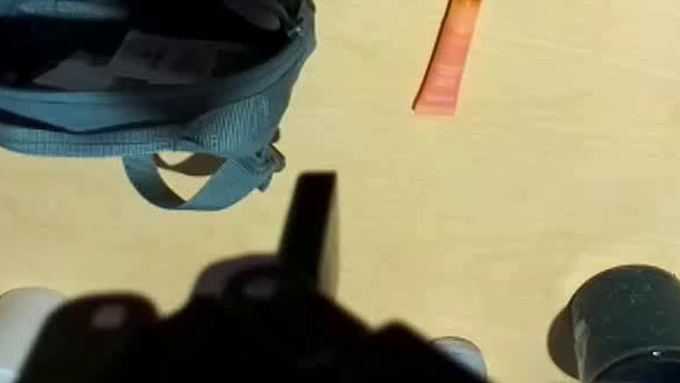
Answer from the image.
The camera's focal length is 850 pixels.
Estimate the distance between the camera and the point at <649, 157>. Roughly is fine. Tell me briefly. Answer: Its depth is about 582 mm.
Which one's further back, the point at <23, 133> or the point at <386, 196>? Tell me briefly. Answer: The point at <386, 196> is farther.
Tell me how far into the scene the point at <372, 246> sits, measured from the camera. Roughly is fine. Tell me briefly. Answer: About 643 mm.
